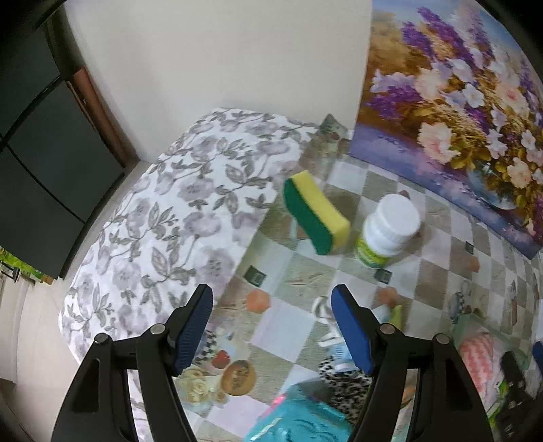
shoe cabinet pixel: Not in this picture
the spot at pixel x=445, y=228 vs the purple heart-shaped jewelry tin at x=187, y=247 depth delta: Not in this picture
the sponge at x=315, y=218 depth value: 8.9 inches
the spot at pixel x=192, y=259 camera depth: 11.7 inches
